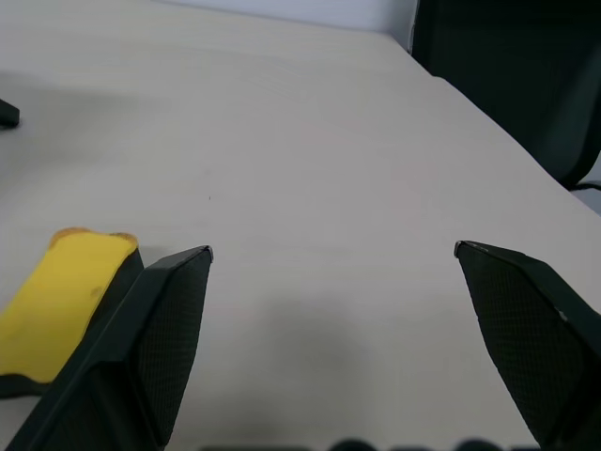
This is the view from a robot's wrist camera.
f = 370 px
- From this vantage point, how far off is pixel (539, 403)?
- 6.9cm
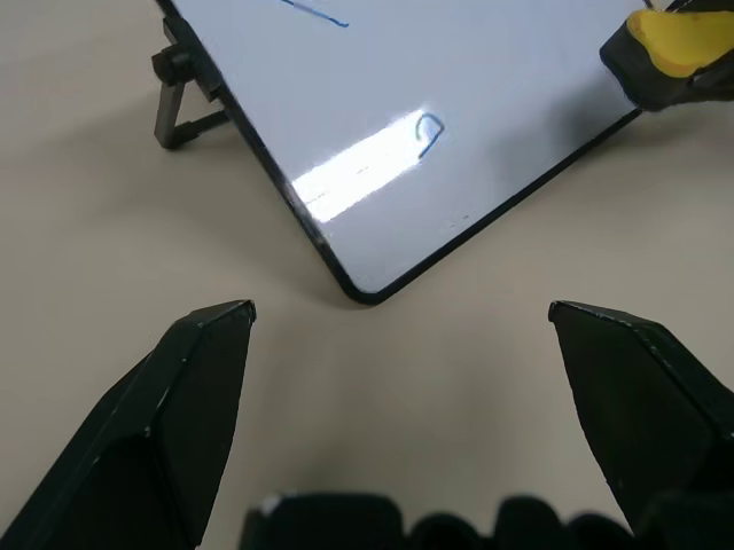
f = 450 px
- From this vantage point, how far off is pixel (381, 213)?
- 18.8cm
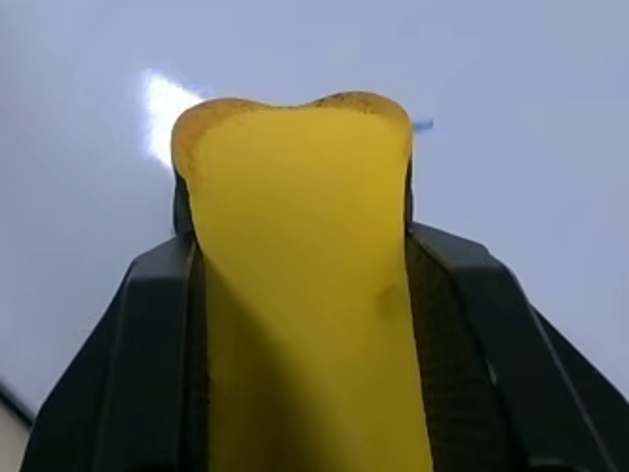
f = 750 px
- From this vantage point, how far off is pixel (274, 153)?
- 9.8cm
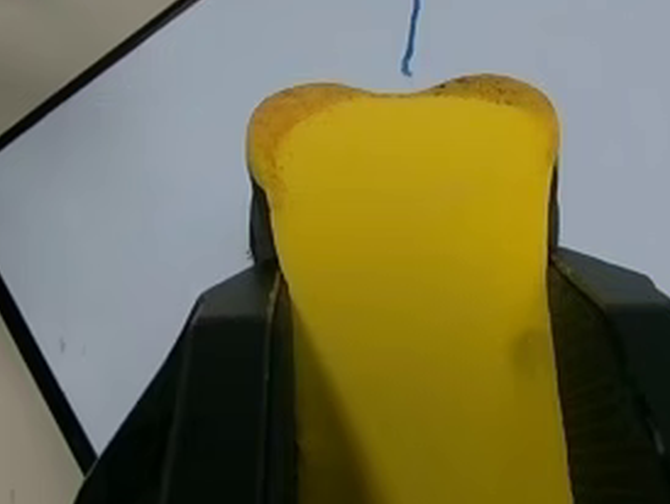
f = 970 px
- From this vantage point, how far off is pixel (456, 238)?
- 9.7cm
